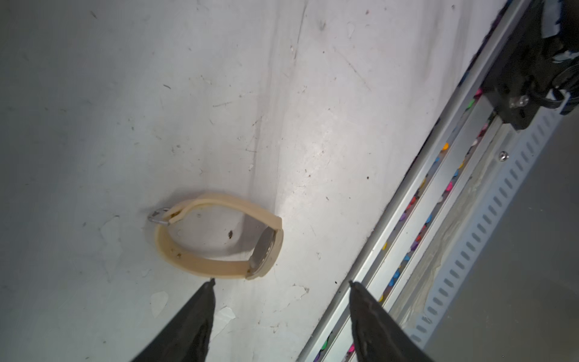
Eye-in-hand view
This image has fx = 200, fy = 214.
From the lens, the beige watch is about 136 mm away.
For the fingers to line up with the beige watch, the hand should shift 50 mm left.
